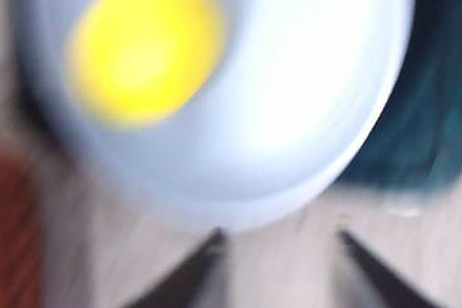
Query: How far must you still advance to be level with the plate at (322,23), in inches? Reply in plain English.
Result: The forward offset of the plate at (322,23) from the gripper's fingertips along the gripper's pointing direction is 5.4in.
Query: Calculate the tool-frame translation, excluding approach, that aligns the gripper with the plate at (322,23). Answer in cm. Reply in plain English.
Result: To line the gripper up with the plate at (322,23) in its own frame, it should move 1.7cm to the right and 2.9cm up.
